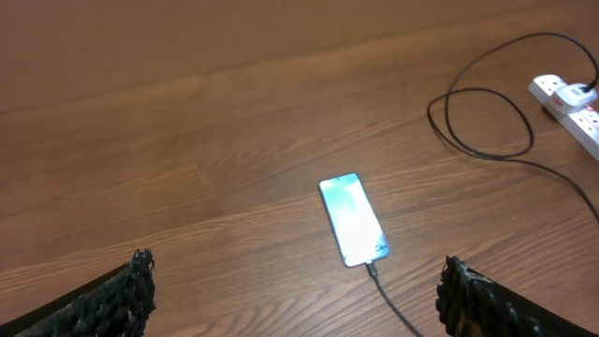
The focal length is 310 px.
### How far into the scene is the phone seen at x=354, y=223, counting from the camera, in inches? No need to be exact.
About 20 inches.

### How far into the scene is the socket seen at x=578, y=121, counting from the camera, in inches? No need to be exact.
About 23 inches.

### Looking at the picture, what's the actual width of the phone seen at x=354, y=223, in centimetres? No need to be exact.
About 8 centimetres.

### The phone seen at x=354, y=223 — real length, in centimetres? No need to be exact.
About 16 centimetres.

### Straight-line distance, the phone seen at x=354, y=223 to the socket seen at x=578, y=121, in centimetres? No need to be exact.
About 49 centimetres.

